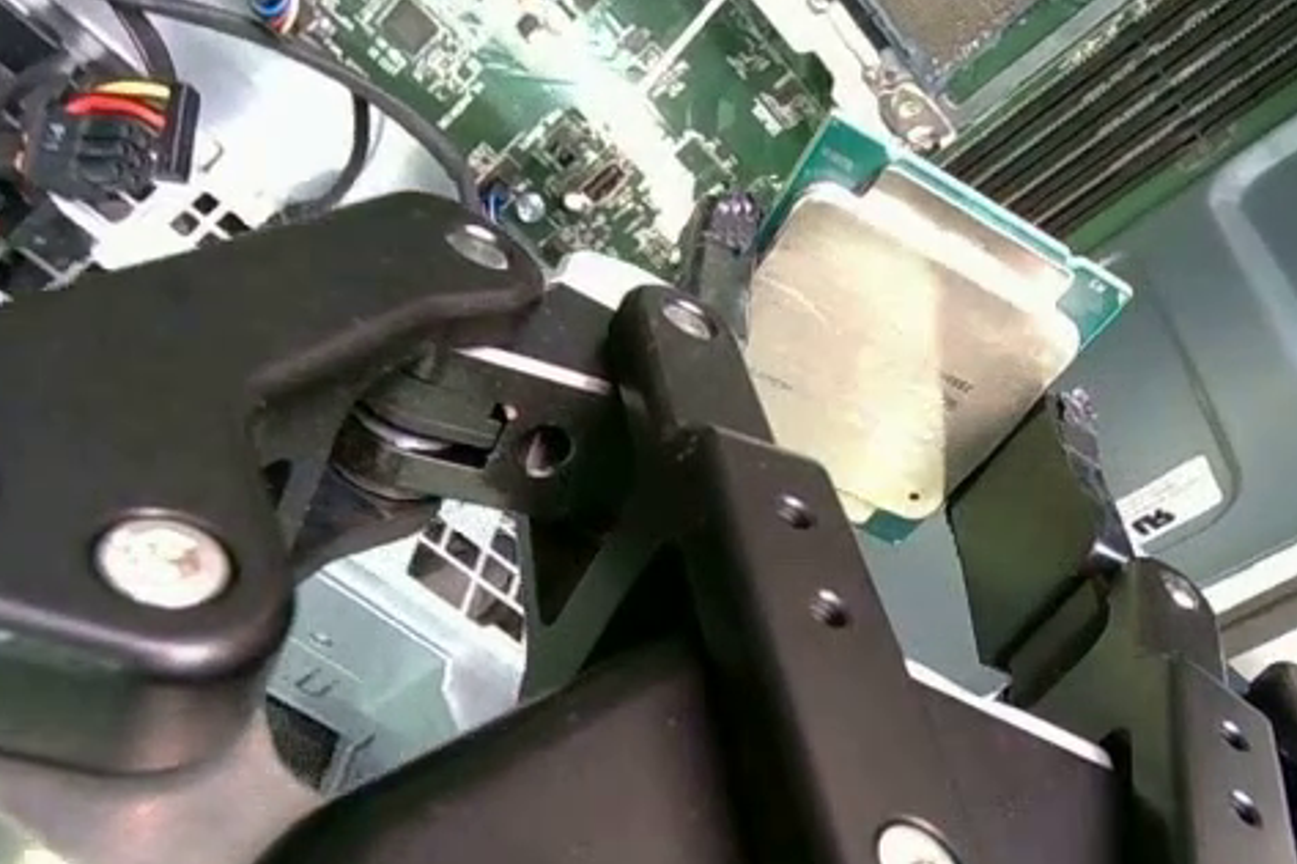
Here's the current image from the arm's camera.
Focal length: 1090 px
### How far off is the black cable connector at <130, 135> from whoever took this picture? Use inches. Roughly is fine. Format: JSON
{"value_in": 8}

